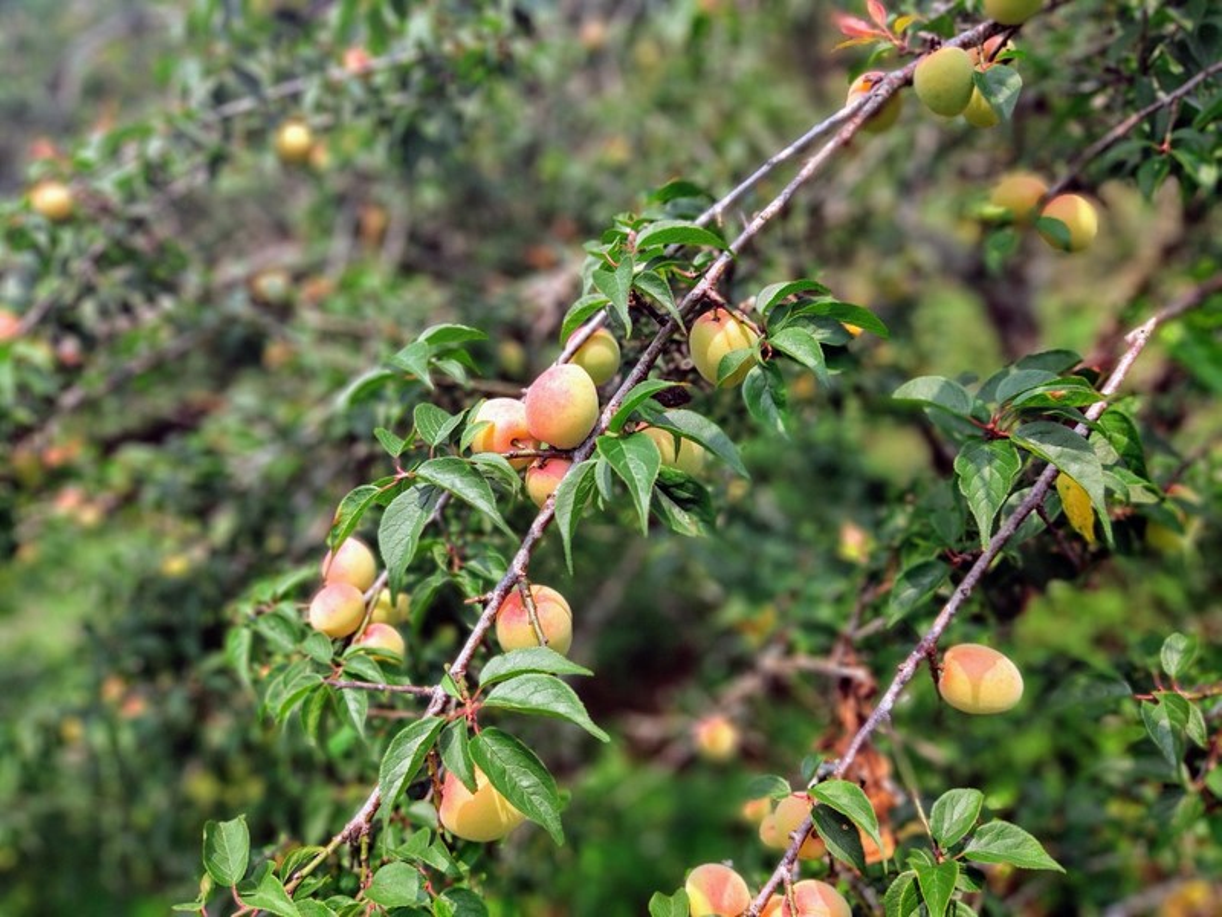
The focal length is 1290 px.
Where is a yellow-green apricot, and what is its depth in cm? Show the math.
Pixel: (477, 810)
Opposite edges: (442, 795), (517, 826)
Apparent span = √((517 - 442)² + (826 - 795)²) = 81 px
Physical span ≈ 3.6 cm
Distance = focal length × physical span / apparent span = 1290 × 3.6 / 81 = 57.3 cm
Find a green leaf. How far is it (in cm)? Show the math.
Pixel: (543, 700)
Opposite edges: (494, 688), (610, 737)
Apparent span = √((610 - 494)² + (737 - 688)²) = 126 px
Physical span ≈ 5.2 cm
Distance = focal length × physical span / apparent span = 1290 × 5.2 / 126 = 53.2 cm
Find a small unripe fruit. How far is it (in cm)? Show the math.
Pixel: (562, 407)
Opposite edges: (553, 445), (572, 364)
Apparent span = √((572 - 553)² + (445 - 364)²) = 83 px
Physical span ≈ 3.7 cm
Distance = focal length × physical span / apparent span = 1290 × 3.7 / 83 = 57.5 cm
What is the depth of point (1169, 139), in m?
0.700
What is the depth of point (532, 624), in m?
0.571
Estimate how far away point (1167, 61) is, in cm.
73.3
